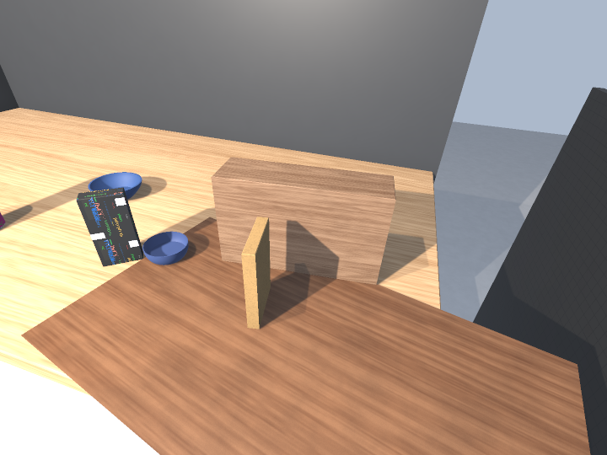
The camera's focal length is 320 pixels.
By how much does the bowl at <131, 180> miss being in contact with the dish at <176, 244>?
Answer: Around 17.0 cm
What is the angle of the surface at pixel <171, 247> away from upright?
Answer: Around 90°
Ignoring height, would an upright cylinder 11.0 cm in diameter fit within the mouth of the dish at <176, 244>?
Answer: No
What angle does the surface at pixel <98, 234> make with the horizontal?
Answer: Around 90°
